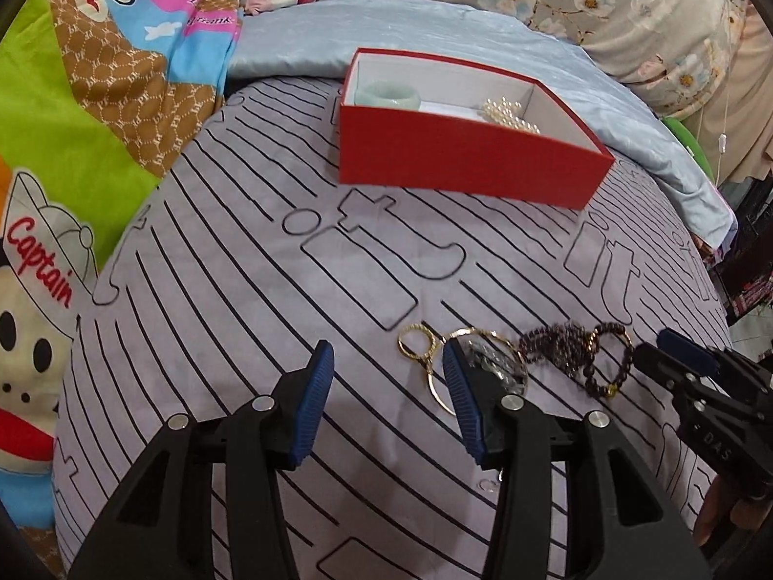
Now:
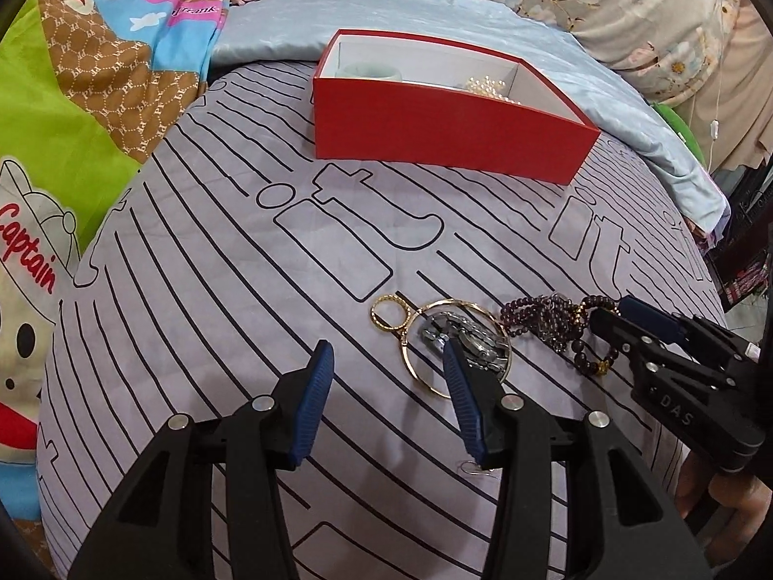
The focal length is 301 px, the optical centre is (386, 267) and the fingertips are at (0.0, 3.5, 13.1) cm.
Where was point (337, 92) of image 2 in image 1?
[361, 120]
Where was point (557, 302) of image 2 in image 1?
[572, 330]
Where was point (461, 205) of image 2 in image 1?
[481, 234]
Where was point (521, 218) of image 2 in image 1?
[538, 246]
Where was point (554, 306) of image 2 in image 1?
[568, 334]
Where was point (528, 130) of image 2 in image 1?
[546, 159]
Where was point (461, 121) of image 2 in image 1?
[481, 150]
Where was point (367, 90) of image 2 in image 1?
[391, 118]
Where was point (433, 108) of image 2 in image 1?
[454, 137]
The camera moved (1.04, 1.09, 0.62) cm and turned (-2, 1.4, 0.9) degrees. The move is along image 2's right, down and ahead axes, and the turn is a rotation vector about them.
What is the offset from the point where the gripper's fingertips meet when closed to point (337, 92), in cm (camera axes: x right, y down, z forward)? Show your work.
In image 1: (361, 120)
Lens distortion: too large to triangulate
Estimated depth ~ 16.7 cm
Right of the camera ~ -3.1 cm
Down from the camera ~ -11.1 cm
Offset = (right, down, depth) - fingertips = (-3.1, -11.1, 16.7) - (0.0, 3.5, 13.1) = (-3.1, -14.6, 3.6) cm
Between the fingers? no
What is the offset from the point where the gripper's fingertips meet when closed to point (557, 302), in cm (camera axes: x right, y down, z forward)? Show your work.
In image 1: (572, 330)
Lens distortion: too large to triangulate
Estimated depth ~ 15.4 cm
Right of the camera ~ 10.0 cm
Down from the camera ~ 2.1 cm
Offset = (right, down, depth) - fingertips = (10.0, 2.1, 15.4) - (0.0, 3.5, 13.1) = (10.0, -1.4, 2.3) cm
Between the fingers? no
